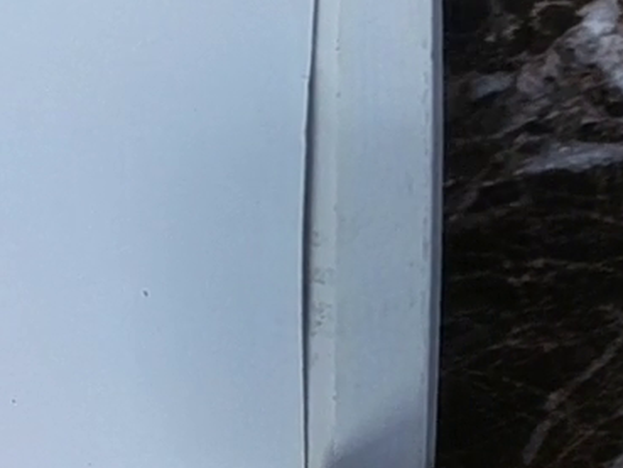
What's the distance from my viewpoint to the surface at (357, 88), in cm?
10.0
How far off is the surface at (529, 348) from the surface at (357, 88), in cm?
5.5
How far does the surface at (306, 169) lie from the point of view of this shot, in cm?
11.0
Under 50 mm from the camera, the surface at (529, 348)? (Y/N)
N
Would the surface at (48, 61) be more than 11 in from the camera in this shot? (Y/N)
N
